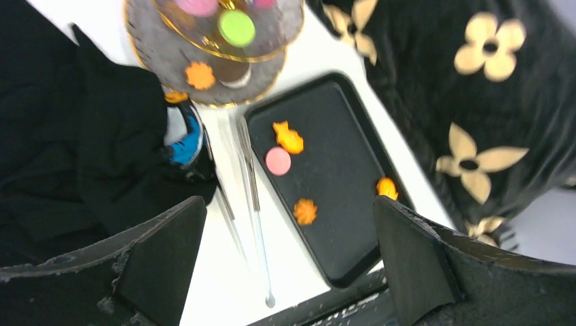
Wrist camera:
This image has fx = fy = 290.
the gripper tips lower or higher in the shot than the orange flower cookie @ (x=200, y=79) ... Lower.
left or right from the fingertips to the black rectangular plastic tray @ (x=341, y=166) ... Right.
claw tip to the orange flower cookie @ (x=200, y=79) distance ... 35.2 centimetres.
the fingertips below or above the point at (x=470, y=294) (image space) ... Above.
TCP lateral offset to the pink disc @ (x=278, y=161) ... Left 1.9 centimetres.
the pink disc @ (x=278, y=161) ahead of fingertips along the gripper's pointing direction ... 23.2 centimetres.
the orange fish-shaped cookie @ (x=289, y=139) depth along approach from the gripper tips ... 26.1 centimetres.
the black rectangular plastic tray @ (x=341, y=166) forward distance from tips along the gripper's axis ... 26.3 centimetres.
